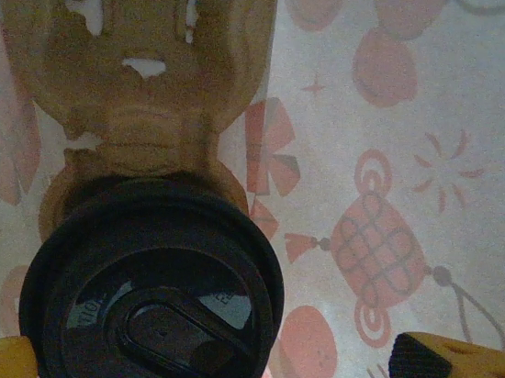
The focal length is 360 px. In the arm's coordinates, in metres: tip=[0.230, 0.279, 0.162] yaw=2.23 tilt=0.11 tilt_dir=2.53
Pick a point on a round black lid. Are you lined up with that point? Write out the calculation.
Round black lid: at (151, 299)
Where the gripper would land: (211, 337)
Offset right in the picture ≈ -0.015 m
Offset up in the picture ≈ 0.013 m
Picture right, in the arm's axes = (cos(yaw), sin(yaw)) = (cos(2.23), sin(2.23)) = (-0.612, 0.790)
Picture up, in the arm's axes = (-sin(yaw), cos(yaw)) = (-0.790, -0.612)
Move = offset right × picture right + offset up × picture up = -0.015 × (-0.612, 0.790) + 0.013 × (-0.790, -0.612) = (-0.001, -0.020) m
Goal = tip + move = (0.230, 0.279) + (-0.001, -0.020) = (0.229, 0.259) m
Distance to move = √((-0.001)² + (-0.020)²) = 0.02002 m
Lined up (within 0.02 m)? 0.02002 ≥ 0.02, so no
